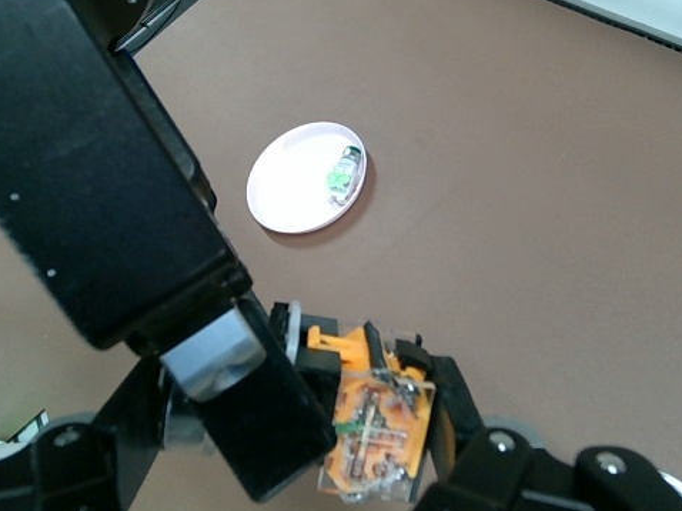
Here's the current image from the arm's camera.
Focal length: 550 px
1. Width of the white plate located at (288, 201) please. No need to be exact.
about 0.19 meters
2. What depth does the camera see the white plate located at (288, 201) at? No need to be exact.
about 0.79 meters
